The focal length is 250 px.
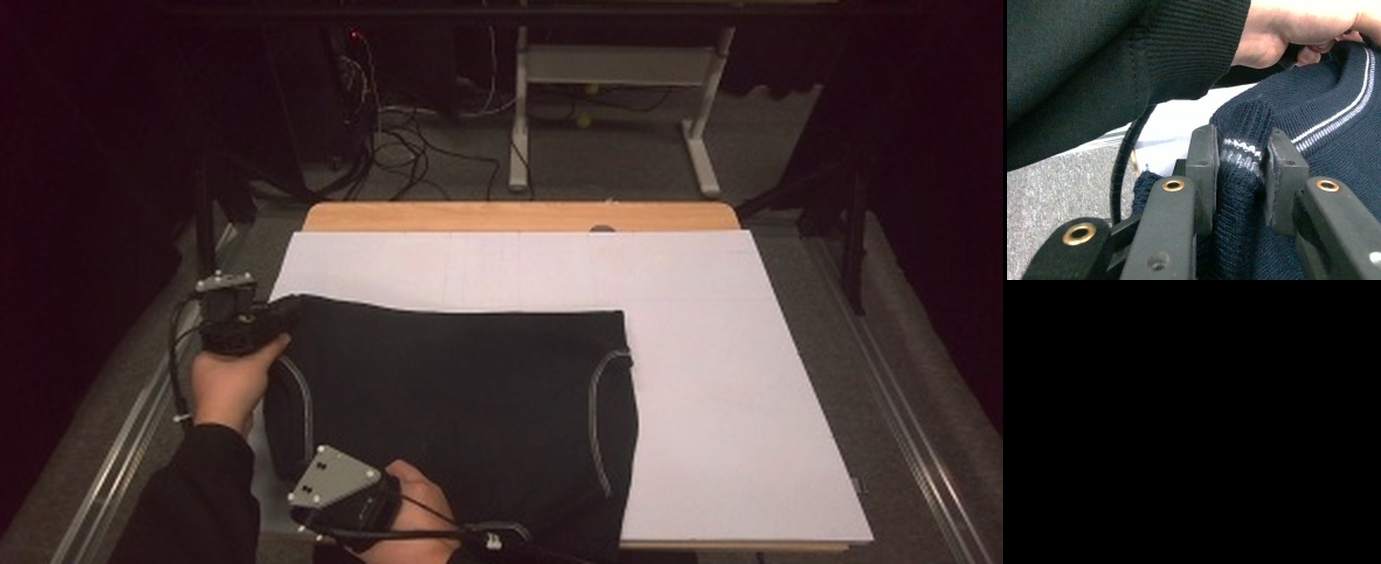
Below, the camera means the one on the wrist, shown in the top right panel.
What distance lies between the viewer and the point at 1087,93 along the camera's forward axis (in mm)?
105

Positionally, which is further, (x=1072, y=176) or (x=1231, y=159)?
(x=1072, y=176)

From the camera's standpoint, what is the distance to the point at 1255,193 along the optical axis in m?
0.089

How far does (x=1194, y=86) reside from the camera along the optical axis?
0.446 ft

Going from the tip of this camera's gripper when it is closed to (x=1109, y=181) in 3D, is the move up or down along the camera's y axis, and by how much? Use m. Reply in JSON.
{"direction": "down", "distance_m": 0.145}

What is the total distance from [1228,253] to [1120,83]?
7.9cm

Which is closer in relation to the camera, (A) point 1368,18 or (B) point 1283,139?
(B) point 1283,139

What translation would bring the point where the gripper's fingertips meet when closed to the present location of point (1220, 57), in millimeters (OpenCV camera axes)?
(-5, -49, 20)

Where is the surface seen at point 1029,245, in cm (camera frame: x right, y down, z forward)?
(-48.7, 31.6, 79.9)

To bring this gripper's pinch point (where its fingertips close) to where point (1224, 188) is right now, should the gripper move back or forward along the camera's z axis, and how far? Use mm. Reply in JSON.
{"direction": "back", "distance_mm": 22}

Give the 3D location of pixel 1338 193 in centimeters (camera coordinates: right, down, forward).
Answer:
(3.8, 1.4, 6.4)

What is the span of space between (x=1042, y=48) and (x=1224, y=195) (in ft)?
0.246

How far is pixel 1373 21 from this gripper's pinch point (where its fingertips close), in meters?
0.139

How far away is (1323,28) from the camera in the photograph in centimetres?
14.5

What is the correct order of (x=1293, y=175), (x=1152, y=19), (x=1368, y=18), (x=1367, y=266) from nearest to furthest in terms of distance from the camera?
(x=1367, y=266) < (x=1293, y=175) < (x=1152, y=19) < (x=1368, y=18)

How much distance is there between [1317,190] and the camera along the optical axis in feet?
0.217

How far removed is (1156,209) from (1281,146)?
0.050 metres

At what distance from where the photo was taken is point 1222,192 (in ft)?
0.291

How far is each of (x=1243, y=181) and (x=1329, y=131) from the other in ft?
0.279

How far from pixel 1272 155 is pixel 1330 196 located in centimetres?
2.5

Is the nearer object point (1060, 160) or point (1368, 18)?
point (1368, 18)

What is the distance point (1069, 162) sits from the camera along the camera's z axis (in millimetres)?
1002

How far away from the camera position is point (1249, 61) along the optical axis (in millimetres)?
160

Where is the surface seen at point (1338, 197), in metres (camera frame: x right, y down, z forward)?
(0.037, 0.015, 0.063)

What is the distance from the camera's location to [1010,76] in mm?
82

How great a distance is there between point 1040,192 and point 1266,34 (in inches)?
38.82

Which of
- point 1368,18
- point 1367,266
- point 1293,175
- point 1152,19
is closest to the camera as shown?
point 1367,266
